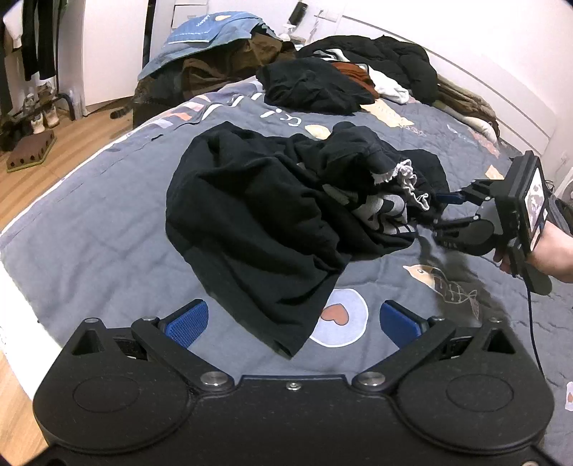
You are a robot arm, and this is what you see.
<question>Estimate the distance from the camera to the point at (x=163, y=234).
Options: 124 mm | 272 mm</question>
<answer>272 mm</answer>
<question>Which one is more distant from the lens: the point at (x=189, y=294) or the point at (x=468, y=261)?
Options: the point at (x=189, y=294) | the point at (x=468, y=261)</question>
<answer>the point at (x=468, y=261)</answer>
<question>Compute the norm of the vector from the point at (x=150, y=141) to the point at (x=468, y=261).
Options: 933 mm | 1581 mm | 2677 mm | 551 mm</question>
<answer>551 mm</answer>
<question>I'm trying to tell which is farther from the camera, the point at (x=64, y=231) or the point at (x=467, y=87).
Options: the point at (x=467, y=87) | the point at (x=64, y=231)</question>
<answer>the point at (x=467, y=87)</answer>
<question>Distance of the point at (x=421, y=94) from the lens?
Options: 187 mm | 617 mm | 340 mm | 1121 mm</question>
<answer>1121 mm</answer>
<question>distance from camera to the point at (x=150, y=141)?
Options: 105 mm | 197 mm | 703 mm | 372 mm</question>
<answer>372 mm</answer>
